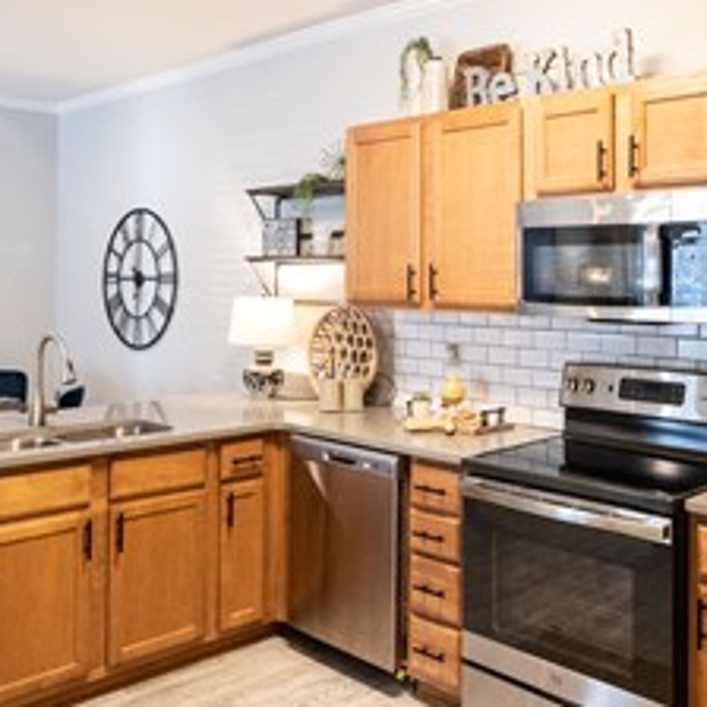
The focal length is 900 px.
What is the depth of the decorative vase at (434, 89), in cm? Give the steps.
Edge pixels: (433, 59), (435, 112)
Real span ≈ 21.8 cm
Apparent span = √((435 - 433)² + (112 - 59)²) = 53 px
Distance from the camera = focal length × real span / apparent span = 900 × 21.8 / 53 = 370.2 cm
